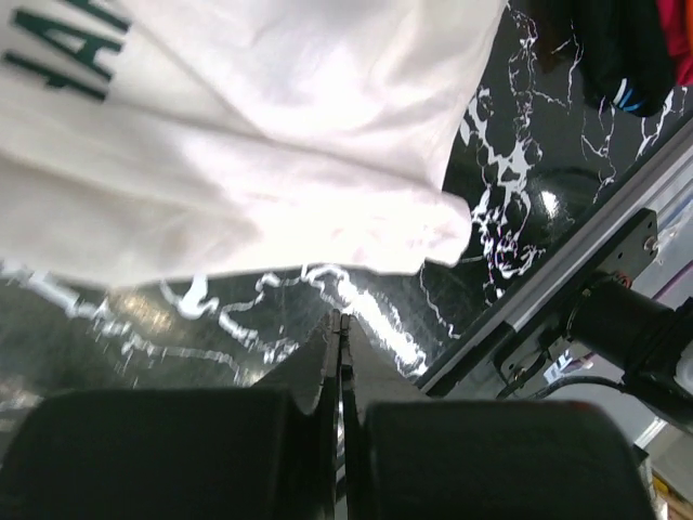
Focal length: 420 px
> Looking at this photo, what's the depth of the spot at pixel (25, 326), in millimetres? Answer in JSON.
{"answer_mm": 175}
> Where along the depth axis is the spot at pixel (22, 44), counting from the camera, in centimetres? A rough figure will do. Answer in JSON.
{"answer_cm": 14}
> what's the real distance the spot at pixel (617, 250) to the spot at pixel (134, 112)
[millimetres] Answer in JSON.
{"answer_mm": 381}
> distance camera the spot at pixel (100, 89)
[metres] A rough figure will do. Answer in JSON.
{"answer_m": 0.15}
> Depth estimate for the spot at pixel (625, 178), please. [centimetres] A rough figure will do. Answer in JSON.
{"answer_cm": 34}
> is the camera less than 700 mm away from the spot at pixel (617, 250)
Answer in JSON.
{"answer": true}
